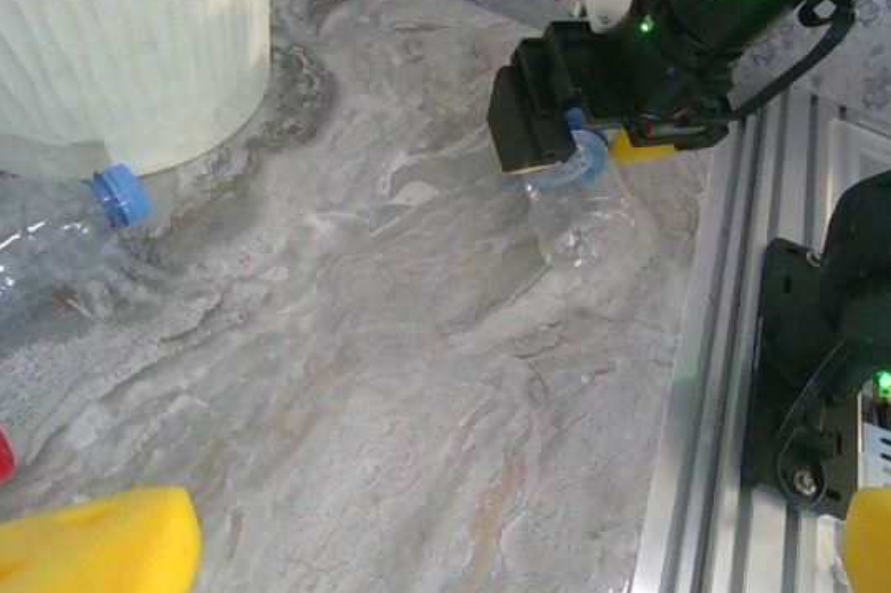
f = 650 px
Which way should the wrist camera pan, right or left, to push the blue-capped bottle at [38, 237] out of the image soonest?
Right
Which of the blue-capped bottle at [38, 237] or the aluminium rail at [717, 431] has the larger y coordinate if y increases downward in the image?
The aluminium rail
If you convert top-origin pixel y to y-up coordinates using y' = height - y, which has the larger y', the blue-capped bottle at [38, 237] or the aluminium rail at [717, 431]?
The blue-capped bottle
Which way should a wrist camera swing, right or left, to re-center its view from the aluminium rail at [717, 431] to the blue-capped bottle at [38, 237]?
Left
